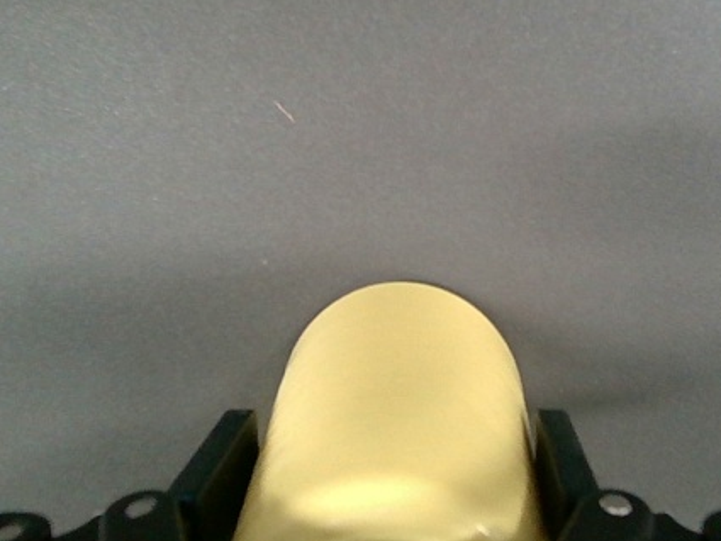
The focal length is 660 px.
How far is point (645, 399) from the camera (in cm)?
18.7
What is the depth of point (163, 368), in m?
0.181
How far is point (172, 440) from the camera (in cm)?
18.4
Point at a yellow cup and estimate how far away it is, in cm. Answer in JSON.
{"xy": [392, 502], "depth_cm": 10.7}
